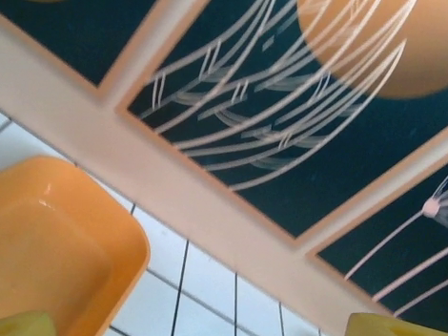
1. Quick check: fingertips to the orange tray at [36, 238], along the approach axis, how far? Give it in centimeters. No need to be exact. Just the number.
27
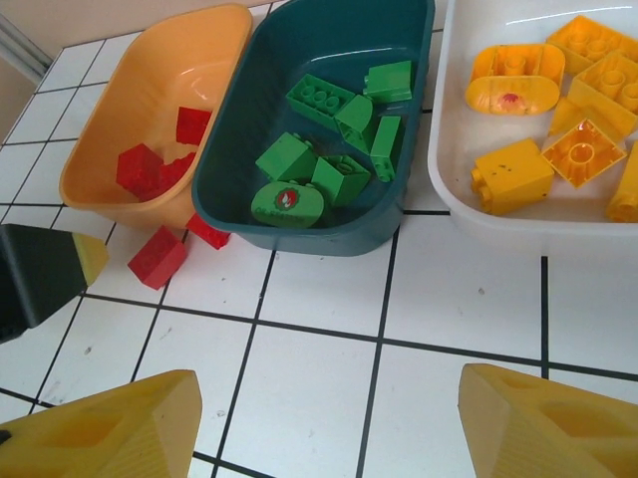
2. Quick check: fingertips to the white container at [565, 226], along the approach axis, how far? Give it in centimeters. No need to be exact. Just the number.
11
